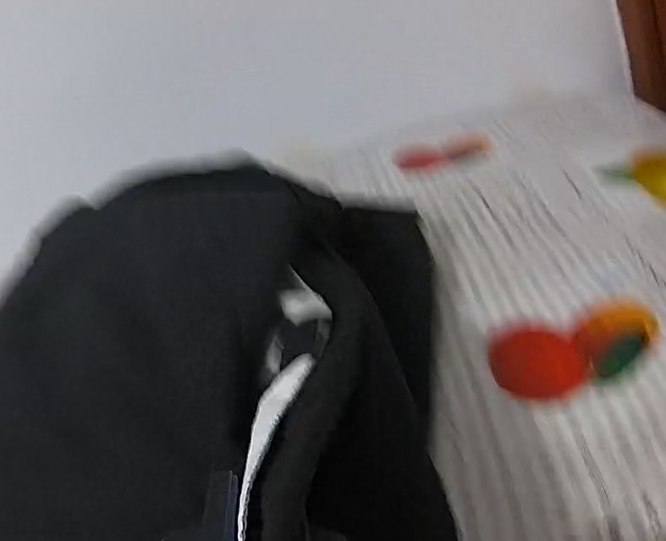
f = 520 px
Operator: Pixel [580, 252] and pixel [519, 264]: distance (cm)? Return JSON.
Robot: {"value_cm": 3.7}
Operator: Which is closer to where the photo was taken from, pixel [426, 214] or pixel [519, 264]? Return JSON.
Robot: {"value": "pixel [519, 264]"}
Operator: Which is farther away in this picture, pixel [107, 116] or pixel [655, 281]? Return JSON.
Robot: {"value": "pixel [107, 116]"}
